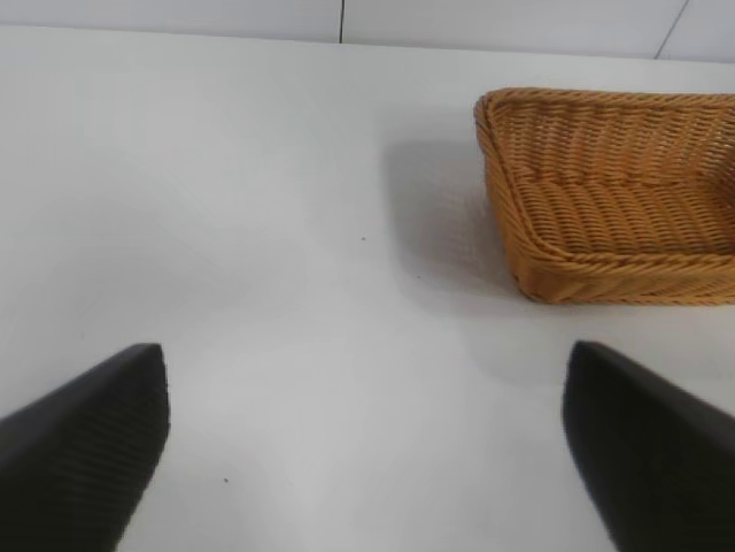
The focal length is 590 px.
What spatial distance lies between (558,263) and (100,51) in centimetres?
51.2

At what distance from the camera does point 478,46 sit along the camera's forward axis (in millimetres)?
693

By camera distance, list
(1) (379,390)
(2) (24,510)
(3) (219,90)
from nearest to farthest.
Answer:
(2) (24,510) → (1) (379,390) → (3) (219,90)

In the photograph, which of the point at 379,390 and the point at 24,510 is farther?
the point at 379,390

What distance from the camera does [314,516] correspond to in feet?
1.134

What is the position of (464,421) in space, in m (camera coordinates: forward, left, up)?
(0.393, -0.060, -0.107)

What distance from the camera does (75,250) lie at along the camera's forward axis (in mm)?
451

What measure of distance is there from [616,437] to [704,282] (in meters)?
0.373

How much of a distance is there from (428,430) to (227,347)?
147 millimetres

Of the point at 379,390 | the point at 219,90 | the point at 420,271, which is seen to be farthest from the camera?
the point at 219,90

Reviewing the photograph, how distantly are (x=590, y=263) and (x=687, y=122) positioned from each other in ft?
0.753

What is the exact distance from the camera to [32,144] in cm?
51.9

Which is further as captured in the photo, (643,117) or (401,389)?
(643,117)

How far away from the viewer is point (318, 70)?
24.88 inches

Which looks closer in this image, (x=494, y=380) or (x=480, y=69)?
(x=494, y=380)

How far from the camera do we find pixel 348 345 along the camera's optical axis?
0.421 metres

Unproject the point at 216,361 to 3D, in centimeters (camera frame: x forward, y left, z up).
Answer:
(40.2, 10.7, -6.9)

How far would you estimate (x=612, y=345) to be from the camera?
0.444 meters

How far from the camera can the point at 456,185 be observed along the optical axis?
0.540m

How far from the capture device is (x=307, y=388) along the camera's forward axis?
1.301 feet

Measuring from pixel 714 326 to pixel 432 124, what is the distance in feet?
1.005

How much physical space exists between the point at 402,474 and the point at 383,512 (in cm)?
2.6

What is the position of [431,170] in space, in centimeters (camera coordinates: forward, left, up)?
(54.9, -5.3, 8.3)
